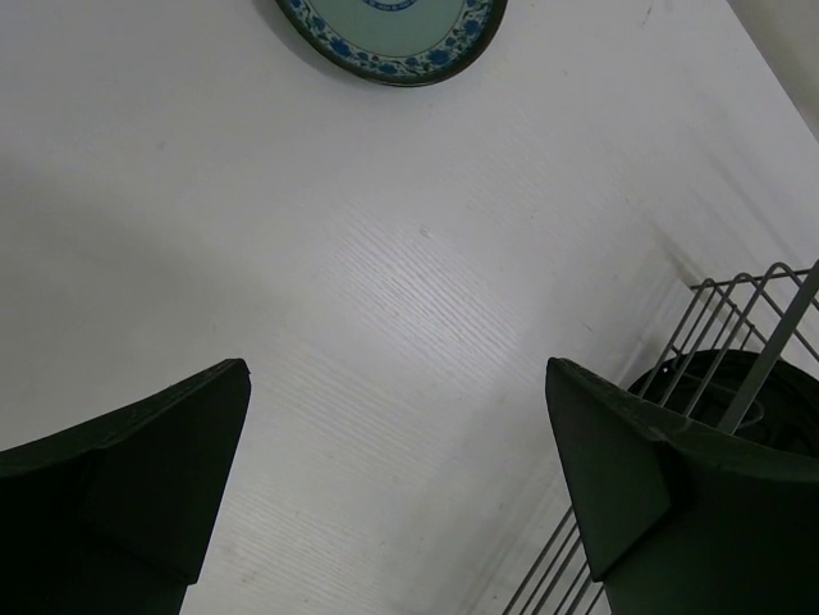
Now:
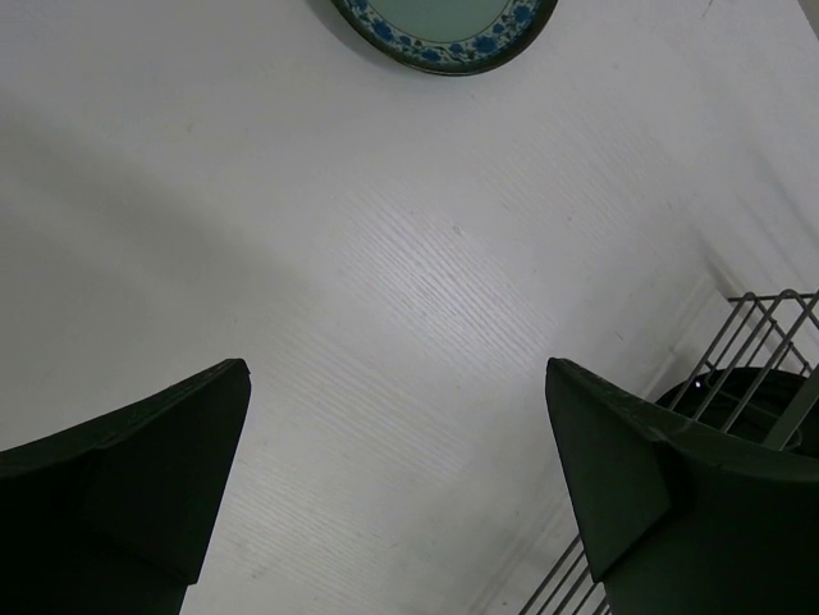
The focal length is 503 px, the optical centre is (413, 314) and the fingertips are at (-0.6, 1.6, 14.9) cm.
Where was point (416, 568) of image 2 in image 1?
[405, 565]
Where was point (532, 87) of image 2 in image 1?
[487, 94]
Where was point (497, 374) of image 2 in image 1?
[471, 370]
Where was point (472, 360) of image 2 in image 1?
[447, 357]
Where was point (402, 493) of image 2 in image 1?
[386, 491]
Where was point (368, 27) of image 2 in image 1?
[326, 45]
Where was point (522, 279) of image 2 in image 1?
[490, 277]
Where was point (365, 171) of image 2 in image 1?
[332, 181]
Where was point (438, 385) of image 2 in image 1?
[415, 382]
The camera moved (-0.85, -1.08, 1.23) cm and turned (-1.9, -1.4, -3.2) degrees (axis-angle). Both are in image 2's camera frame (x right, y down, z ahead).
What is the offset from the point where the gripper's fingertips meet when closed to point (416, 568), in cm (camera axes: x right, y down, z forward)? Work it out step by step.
Same point in image 1: (405, 565)
Lens distortion: small
Corrected for the turn = (405, 565) rotated by (1.9, 1.4, 3.2) degrees = (404, 544)
Disparity in y = 544 - 568 = -24 px
Pixels from centre = 544 - 314 = 230 px
Depth = (focal length * move down - pixels from centre * move ahead) / disparity = (503 * (-1.08) - 230 * 1.23) / (-24) = (-543.24 - 282.9) / (-24) = -826.14 / (-24) = 34.4 cm
Right of the camera = (x - centre x) * depth / focal length = (416 - 413) * 34.4 / 503 = 0.2 cm
Down from the camera = (y - centre y) * depth / focal length = (568 - 314) * 34.4 / 503 = 17.4 cm
Offset = (right, down, depth) - fingertips = (0.2, 17.4, 34.4) - (-0.6, 1.6, 14.9) = (0.8, 15.8, 19.5) cm
Would the fingertips close on that exact spot? no
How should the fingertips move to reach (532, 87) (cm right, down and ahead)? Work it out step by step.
Same point in image 1: (487, 94)
Lens distortion: small
Corrected for the turn = (487, 94) rotated by (1.9, 1.4, 3.2) degrees = (514, 78)
Disparity in x = 514 - 532 = -18 px
Pixels from centre = 514 - 413 = 101 px
Depth = (focal length * move right - pixels from centre * move ahead) / disparity = (503 * (-0.85) - 101 * 1.23) / (-18) = (-427.55 - 124.23) / (-18) = -551.78 / (-18) = 30.7 cm
Right of the camera: about 7.4 cm
Down from the camera: about -14.0 cm
Offset = (right, down, depth) - fingertips = (7.4, -14.0, 30.7) - (-0.6, 1.6, 14.9) = (8.0, -15.6, 15.8) cm
Would the fingertips close on that exact spot? no
